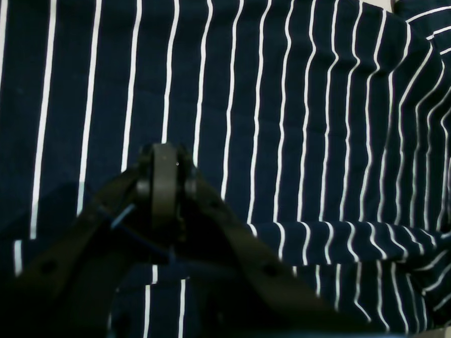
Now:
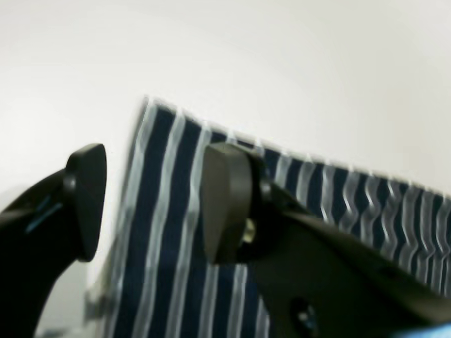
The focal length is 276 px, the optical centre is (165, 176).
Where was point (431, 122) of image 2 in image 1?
out of view
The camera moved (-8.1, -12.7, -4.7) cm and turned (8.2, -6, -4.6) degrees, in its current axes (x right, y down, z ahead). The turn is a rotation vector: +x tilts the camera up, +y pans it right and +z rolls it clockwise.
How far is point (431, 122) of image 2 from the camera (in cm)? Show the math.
In image 1: out of view, so can't triangulate
Depth by eye: about 31.1 cm
